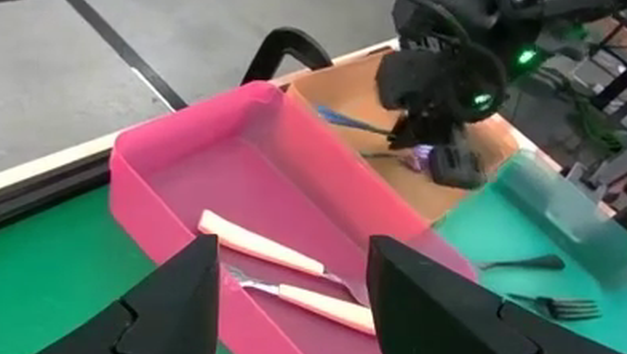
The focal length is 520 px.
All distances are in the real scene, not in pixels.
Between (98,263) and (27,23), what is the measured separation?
5.495 ft

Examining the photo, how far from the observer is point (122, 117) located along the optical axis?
1.606 metres

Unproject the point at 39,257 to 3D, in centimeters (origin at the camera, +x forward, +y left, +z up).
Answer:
(33.2, 18.7, -5.5)

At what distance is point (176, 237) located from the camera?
1.104ft

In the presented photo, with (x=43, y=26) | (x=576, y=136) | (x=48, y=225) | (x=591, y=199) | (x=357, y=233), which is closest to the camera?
(x=48, y=225)

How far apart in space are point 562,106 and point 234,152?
2.853m

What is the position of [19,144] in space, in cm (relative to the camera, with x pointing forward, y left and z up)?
(135.1, 82.1, 8.9)

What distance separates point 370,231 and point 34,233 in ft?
0.923

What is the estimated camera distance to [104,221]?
1.227 ft

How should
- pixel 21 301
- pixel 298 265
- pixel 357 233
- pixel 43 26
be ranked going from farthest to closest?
1. pixel 43 26
2. pixel 357 233
3. pixel 298 265
4. pixel 21 301

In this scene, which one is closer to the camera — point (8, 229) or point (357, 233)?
point (8, 229)

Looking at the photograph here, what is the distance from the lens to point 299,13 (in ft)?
8.687

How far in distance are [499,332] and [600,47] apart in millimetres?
1949

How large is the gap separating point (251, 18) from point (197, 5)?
0.269 metres

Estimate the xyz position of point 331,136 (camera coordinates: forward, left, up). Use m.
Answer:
(0.471, -0.014, 0.036)

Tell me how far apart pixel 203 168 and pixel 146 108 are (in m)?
1.336

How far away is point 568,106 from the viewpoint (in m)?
2.972

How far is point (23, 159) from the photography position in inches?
52.18

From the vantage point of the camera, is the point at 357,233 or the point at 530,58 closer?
the point at 530,58

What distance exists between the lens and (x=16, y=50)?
61.68 inches

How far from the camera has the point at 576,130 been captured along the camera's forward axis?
9.873 ft

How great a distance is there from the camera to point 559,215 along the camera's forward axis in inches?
25.66
